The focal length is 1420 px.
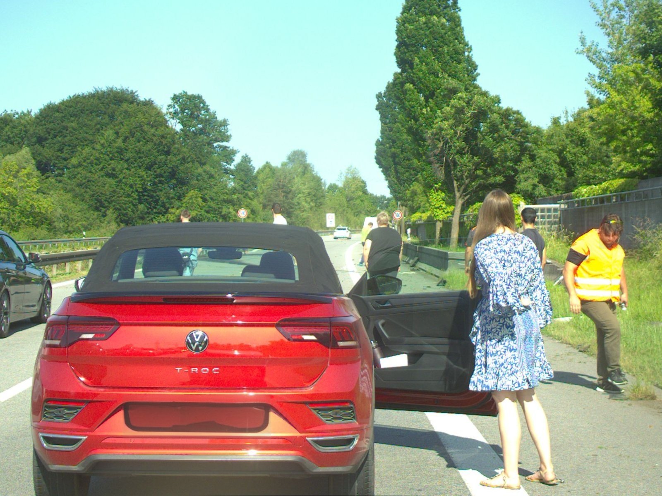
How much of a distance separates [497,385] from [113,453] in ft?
7.72

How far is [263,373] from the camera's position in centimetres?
681

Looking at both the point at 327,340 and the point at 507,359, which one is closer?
the point at 327,340

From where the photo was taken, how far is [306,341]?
6.90 m

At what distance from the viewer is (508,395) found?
8.01 meters

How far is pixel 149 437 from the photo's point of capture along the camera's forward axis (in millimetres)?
6789

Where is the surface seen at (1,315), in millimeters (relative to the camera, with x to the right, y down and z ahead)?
(-4158, 841, 17816)

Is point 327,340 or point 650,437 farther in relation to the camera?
point 650,437

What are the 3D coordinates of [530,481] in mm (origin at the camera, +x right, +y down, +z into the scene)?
(1134, 1324, 8107)

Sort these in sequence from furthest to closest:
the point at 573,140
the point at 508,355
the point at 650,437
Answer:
the point at 573,140, the point at 650,437, the point at 508,355

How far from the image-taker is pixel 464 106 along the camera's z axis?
174 feet

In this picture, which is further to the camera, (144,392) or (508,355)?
(508,355)

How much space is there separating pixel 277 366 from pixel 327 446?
17.8 inches

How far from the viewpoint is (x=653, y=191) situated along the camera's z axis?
35332 millimetres

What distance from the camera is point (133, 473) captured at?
691cm

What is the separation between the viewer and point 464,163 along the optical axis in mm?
54496

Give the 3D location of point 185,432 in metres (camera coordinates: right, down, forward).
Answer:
(-0.70, 0.88, 6.78)

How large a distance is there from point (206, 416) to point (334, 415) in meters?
0.62

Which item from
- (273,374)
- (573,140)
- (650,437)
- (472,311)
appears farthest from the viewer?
(573,140)

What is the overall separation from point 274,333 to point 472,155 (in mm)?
47626

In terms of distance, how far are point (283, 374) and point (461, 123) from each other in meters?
47.0

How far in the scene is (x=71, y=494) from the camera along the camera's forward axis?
7.20 metres

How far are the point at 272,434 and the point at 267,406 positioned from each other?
0.14 meters
